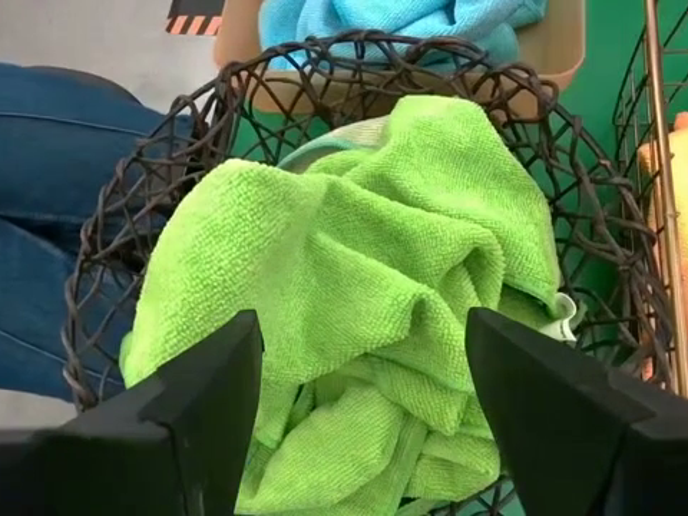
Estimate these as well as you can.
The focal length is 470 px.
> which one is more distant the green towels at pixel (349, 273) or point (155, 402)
The green towels at pixel (349, 273) is further.
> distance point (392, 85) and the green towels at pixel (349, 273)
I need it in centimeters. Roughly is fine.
Approximately 15 centimeters.
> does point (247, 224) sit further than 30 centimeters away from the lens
no
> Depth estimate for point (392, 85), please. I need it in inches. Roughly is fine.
Approximately 11 inches.
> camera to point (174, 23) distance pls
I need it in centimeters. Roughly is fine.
Approximately 148 centimeters.
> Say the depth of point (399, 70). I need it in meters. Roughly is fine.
0.28 meters, roughly.
